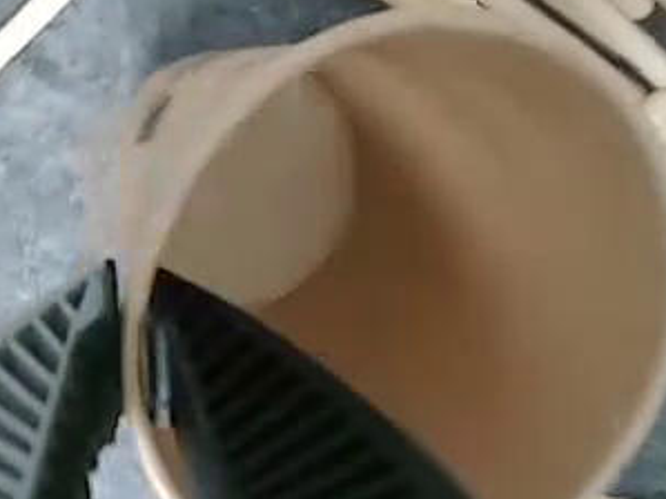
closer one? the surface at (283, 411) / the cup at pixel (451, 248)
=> surface at (283, 411)
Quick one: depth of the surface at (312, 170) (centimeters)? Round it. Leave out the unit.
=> 21
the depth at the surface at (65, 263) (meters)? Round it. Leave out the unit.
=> 0.22
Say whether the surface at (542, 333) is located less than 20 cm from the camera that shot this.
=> yes
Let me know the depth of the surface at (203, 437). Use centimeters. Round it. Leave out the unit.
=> 10
